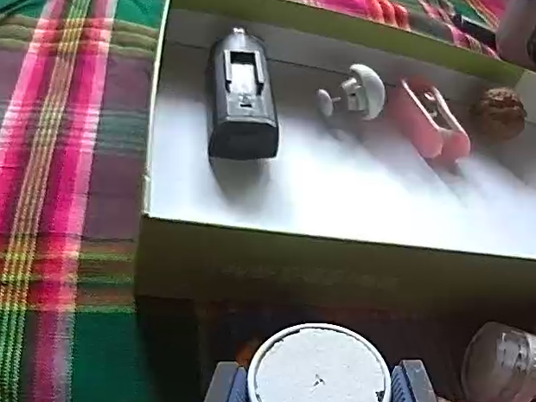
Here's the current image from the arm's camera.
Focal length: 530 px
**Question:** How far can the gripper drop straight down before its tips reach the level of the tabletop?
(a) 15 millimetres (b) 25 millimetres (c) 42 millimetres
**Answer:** b

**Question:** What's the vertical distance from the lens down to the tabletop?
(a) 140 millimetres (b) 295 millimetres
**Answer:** a

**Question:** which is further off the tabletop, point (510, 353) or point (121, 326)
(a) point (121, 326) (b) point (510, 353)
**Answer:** b

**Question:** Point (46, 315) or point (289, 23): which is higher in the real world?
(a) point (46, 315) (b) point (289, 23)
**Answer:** b

